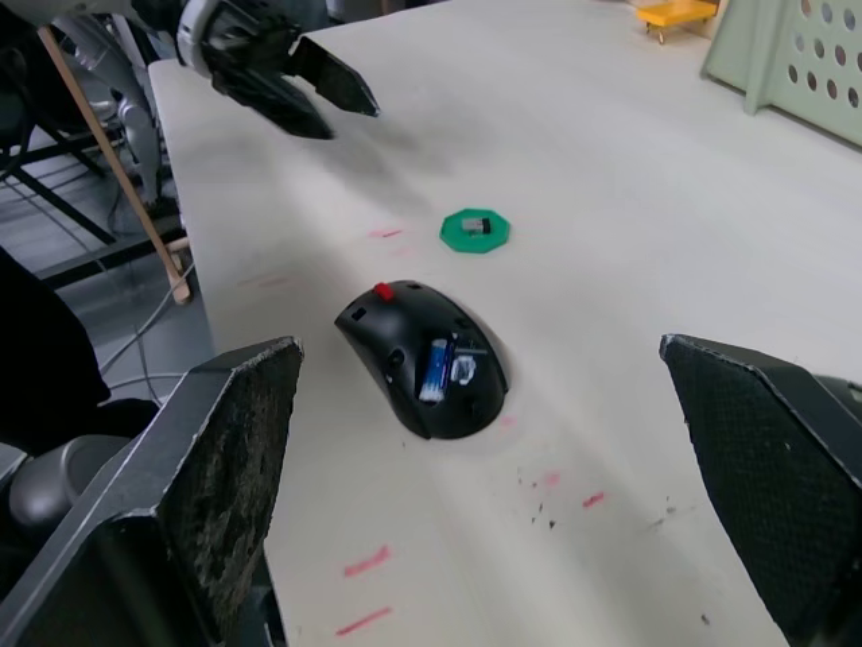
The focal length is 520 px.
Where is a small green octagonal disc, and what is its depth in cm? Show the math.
Position in the image: (455, 235)
Endpoints: (441, 231), (508, 231)
Size in pixels = 508 - 441 = 67 px
True size ~ 4.6 cm
Distance from the camera = focal length * true size / size in pixels = 520 * 4.6 / 67 = 35.7 cm
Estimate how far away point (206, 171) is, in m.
0.468
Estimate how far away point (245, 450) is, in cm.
7.5
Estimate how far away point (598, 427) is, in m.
0.251
